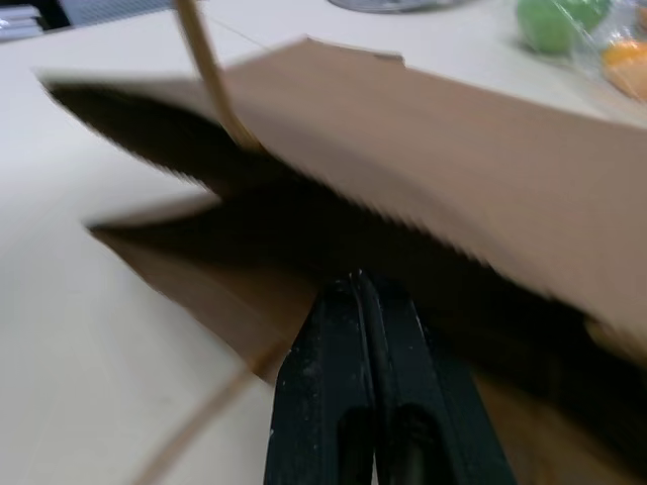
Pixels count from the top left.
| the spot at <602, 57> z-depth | 0.337 m. |
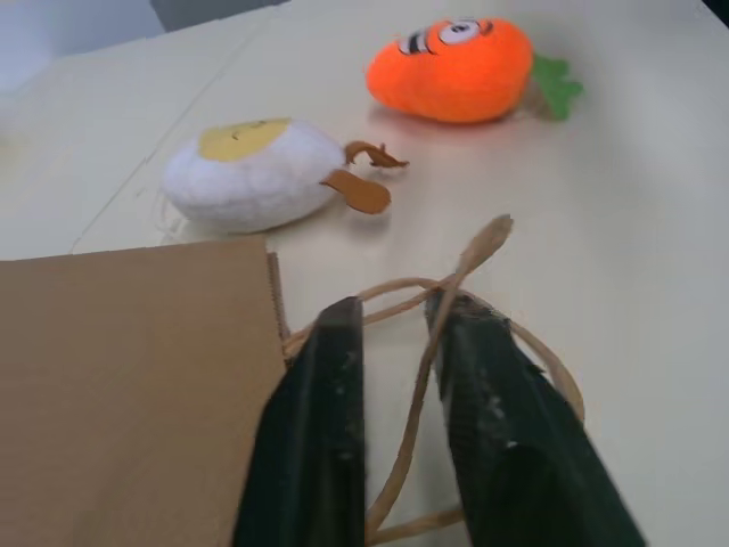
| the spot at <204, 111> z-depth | 0.362 m. |
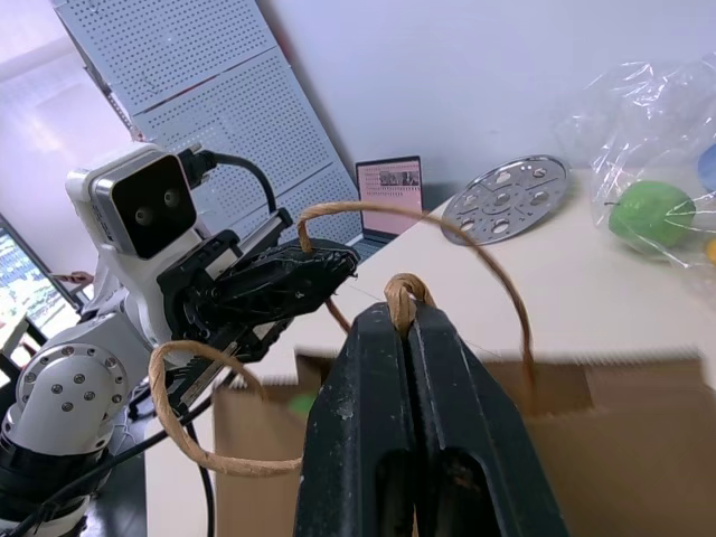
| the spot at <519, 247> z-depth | 0.578 m. |
